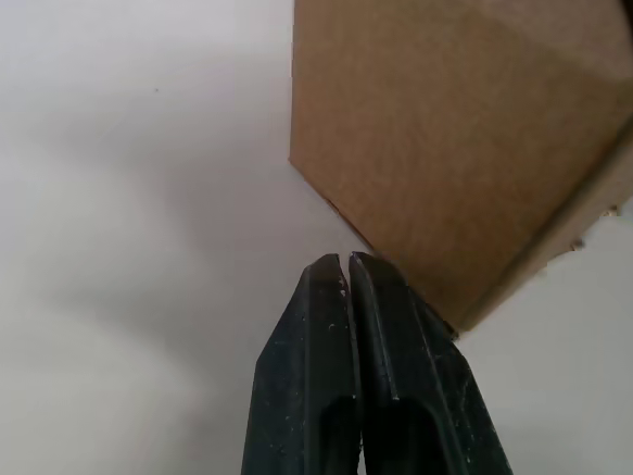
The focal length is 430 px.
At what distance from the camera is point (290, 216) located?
4.57 inches

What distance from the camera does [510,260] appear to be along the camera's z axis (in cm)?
7.2

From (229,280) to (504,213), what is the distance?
0.209 ft

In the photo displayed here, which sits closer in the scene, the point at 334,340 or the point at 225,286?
the point at 334,340

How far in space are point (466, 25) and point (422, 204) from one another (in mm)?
32

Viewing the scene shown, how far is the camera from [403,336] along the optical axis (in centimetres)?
6.5

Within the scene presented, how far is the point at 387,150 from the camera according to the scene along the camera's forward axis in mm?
84

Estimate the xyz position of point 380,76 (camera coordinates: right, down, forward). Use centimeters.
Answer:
(1.1, -2.9, 7.6)

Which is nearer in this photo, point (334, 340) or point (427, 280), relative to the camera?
point (334, 340)

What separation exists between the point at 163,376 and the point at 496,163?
0.077 meters

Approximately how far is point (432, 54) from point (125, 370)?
86 mm

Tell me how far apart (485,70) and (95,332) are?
3.68 inches

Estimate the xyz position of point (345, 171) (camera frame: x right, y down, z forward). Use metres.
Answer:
(0.007, -0.016, 0.102)

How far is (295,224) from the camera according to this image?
11.5 cm

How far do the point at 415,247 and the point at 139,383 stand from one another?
0.065m

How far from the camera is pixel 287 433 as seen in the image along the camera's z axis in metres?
0.056

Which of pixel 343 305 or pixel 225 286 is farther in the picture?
pixel 225 286

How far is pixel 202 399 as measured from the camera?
89 mm

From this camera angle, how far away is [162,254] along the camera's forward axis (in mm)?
106

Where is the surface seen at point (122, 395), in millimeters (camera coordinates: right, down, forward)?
(-41, 33, 88)

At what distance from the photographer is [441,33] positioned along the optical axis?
0.063 m
